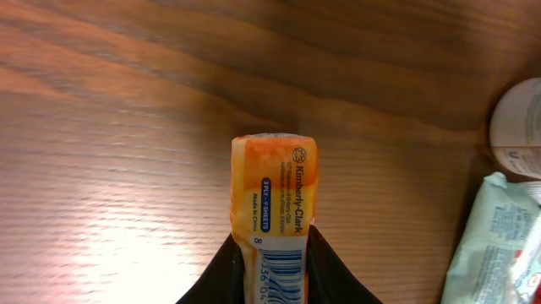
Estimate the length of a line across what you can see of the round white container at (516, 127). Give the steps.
Physical size: about 5.8 cm
Opposite edges: (515, 85), (515, 172)
Apparent size = 172 - 85 = 87 px
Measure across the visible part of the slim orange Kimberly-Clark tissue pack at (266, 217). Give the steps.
Physical size: about 2.4 cm
Opposite edges: (230, 217), (313, 219)
Apparent size = sqrt((313 - 230)^2 + (219 - 217)^2) = 83 px
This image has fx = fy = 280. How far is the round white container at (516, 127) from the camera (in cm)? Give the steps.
Distance from the camera = focal length * physical size / apparent size = 280 * 5.8 / 87 = 18.7 cm
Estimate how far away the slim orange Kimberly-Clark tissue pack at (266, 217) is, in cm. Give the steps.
Distance from the camera = focal length * physical size / apparent size = 280 * 2.4 / 83 = 8.1 cm
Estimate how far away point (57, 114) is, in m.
0.127
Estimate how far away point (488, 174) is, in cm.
19.7
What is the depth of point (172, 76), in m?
0.137
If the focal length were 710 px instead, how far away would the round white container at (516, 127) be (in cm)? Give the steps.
Distance from the camera = focal length * physical size / apparent size = 710 * 5.8 / 87 = 47.3 cm
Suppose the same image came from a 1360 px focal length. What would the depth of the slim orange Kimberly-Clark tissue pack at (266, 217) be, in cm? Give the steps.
Distance from the camera = focal length * physical size / apparent size = 1360 * 2.4 / 83 = 39.3 cm
